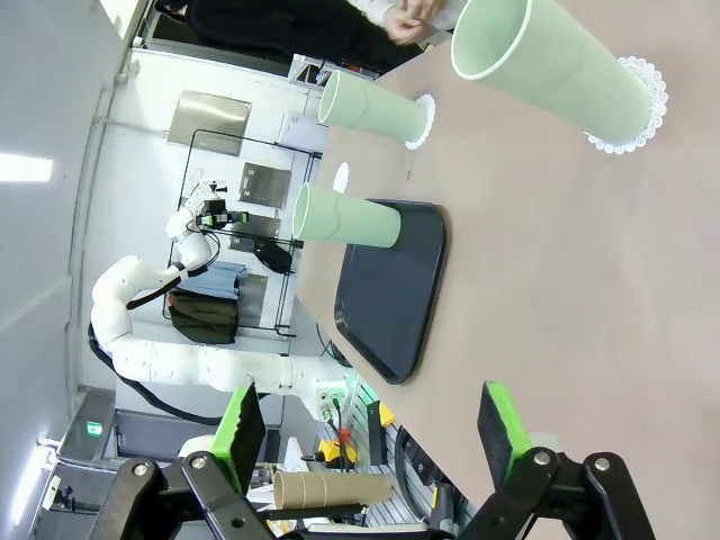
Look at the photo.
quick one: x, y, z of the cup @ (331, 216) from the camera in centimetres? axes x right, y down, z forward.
(-4.4, -9.3, 58.4)

